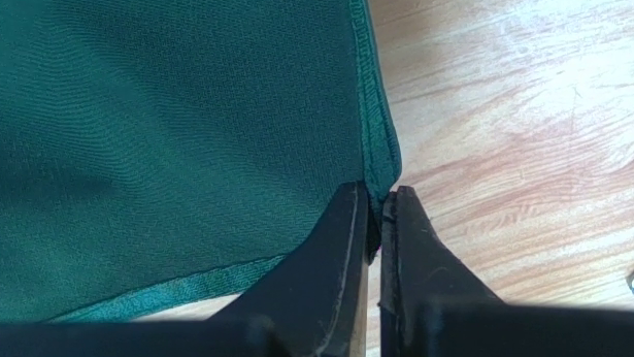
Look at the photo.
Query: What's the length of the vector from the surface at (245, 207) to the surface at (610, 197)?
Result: The distance of the surface at (245, 207) from the surface at (610, 197) is about 120 mm.
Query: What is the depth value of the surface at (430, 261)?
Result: Along the camera's viewing axis, the surface at (430, 261) is 99 mm out.
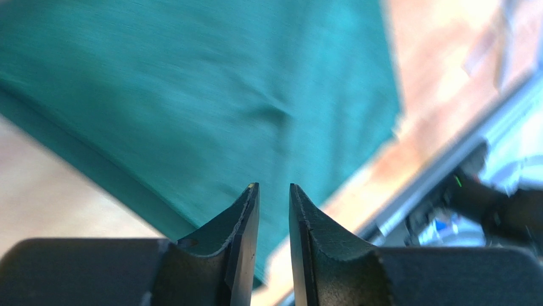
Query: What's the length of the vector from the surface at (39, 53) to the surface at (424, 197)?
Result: The distance of the surface at (39, 53) from the surface at (424, 197) is about 431 mm.
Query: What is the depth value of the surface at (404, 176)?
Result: Along the camera's viewing axis, the surface at (404, 176) is 350 mm out.
